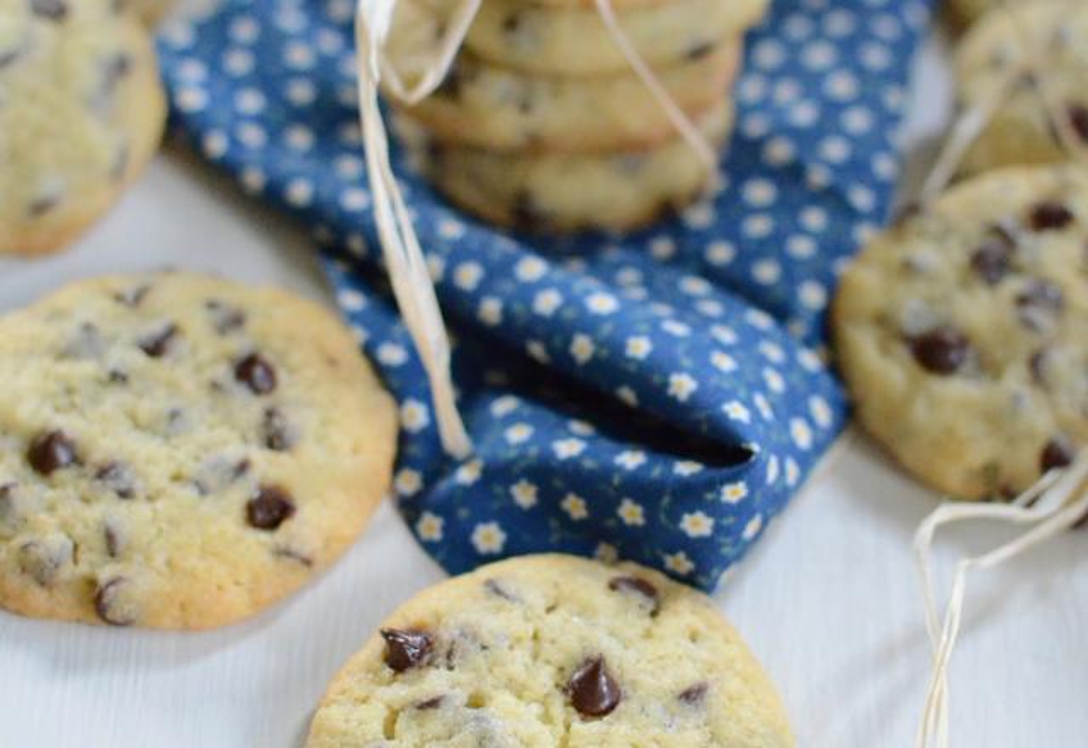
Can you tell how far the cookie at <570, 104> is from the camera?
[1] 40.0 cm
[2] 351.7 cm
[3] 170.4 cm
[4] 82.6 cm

1

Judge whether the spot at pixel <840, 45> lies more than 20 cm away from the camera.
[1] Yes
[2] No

1

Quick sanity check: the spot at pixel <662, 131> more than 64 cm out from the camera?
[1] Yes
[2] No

2

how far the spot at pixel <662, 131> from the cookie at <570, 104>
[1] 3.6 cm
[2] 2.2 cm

2

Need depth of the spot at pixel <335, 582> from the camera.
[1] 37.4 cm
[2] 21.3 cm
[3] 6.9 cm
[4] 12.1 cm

1

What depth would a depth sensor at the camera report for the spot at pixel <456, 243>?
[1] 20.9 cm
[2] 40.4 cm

2

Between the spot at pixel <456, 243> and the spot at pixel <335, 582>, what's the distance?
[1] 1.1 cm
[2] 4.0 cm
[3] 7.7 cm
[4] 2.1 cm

3

